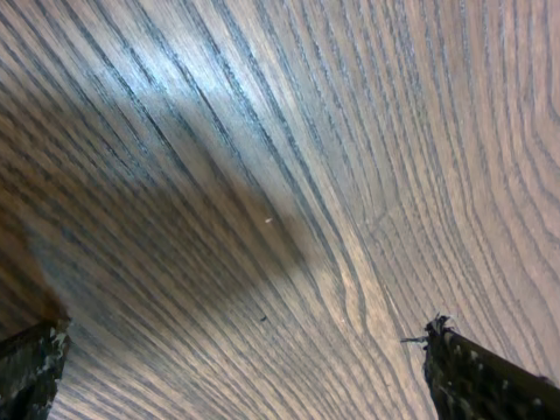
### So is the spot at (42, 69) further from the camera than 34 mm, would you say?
yes

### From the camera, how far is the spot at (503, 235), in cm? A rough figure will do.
18 cm

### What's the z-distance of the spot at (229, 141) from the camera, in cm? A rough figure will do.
10 cm

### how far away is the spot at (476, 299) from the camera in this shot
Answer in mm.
193 mm

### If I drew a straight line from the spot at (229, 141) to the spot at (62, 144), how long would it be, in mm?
38 mm

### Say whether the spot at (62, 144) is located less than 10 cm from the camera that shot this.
yes

